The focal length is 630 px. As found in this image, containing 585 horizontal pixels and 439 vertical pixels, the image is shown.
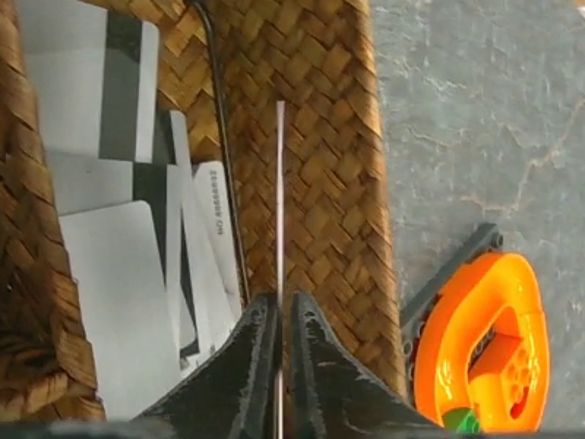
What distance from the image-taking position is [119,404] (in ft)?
0.656

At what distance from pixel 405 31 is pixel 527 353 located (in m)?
0.213

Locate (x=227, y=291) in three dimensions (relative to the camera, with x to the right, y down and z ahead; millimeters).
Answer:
(-25, 28, 242)

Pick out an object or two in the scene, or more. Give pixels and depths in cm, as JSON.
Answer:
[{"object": "basket", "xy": [332, 170], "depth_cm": 21.1}, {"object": "thin white credit card", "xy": [281, 214], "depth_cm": 22.5}]

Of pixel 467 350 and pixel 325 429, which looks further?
pixel 467 350

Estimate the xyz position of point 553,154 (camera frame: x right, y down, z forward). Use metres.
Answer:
(0.199, -0.049, 0.482)

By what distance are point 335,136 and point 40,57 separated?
3.67 inches

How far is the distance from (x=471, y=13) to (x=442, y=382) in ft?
0.713

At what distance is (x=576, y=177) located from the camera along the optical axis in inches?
20.36

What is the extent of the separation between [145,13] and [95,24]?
2.6 cm

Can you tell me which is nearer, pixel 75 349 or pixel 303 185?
pixel 75 349

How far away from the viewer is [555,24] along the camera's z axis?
0.469 meters

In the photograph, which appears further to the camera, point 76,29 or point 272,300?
point 76,29

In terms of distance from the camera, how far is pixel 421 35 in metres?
0.346

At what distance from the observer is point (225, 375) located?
9.5 cm

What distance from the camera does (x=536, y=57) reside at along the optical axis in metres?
0.449

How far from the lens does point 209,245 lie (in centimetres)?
23.4

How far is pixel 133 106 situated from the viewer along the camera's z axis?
207mm
